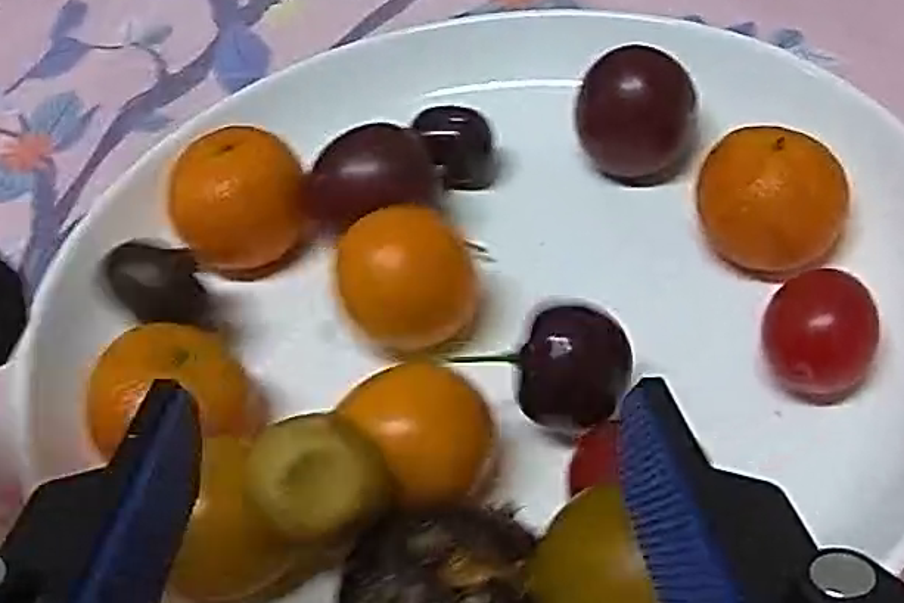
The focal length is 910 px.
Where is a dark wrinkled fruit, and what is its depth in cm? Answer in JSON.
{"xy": [452, 131], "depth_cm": 28.3}
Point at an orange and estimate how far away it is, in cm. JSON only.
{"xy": [772, 192], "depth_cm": 22.5}
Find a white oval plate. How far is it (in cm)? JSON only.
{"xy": [878, 465], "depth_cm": 17.3}
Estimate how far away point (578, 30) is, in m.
0.318
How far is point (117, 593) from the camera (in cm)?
8.1
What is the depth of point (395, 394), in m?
0.187
